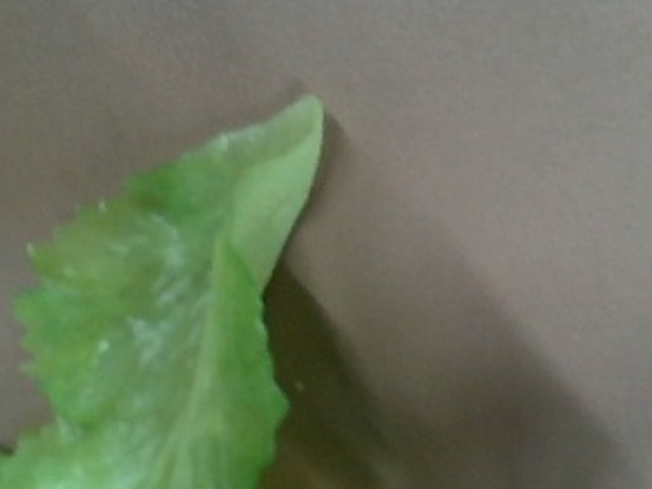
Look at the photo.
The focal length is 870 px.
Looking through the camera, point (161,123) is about 15 cm away.
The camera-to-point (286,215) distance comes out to 14 cm.
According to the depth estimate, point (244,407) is 14 cm from the camera.
